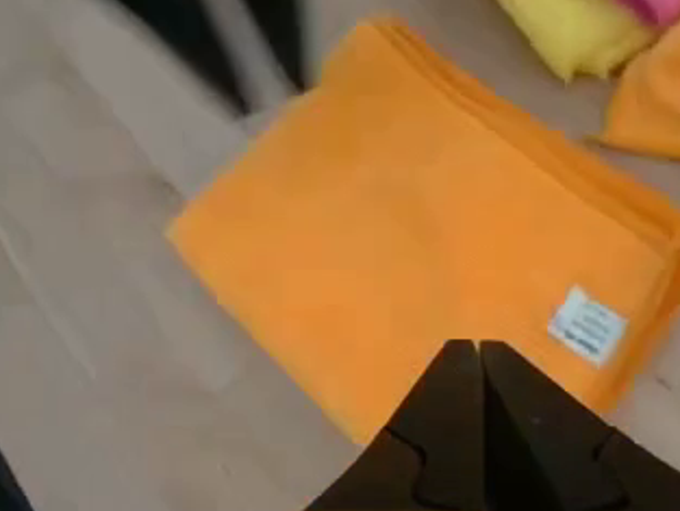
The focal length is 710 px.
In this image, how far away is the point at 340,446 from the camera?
303 mm

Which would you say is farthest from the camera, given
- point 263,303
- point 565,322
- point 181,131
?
point 181,131

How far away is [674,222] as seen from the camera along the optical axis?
25.9 cm

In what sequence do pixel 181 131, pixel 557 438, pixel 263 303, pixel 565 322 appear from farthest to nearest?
pixel 181 131
pixel 263 303
pixel 565 322
pixel 557 438

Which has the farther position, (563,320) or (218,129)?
(218,129)

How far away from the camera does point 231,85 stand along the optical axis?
0.745 ft

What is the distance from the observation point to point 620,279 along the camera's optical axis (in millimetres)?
272

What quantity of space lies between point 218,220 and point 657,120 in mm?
208

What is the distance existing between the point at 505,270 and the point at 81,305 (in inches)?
8.61

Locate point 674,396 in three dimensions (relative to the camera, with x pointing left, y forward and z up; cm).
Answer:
(-12.8, 25.7, -5.4)

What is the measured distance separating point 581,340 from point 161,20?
0.615 ft

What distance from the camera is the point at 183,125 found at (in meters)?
0.387

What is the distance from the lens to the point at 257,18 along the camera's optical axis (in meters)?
0.245

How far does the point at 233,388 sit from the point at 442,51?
0.617 feet

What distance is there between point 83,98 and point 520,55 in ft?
0.820

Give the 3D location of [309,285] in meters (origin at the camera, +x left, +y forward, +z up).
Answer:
(0.013, 0.327, -0.014)

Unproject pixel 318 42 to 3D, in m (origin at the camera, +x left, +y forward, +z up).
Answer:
(0.010, 0.370, 0.111)

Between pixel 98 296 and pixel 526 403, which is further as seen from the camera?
pixel 98 296

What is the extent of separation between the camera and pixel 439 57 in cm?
32.6

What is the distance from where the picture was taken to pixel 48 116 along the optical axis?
0.427 meters

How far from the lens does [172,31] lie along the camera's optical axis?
219mm

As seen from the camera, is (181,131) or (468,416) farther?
(181,131)

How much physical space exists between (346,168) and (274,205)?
3.9cm
